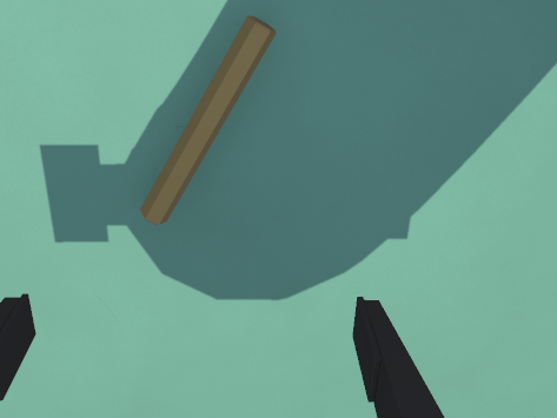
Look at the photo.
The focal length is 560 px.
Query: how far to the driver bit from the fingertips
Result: 5.4 cm
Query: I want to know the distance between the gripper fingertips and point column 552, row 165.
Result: 11.7 cm
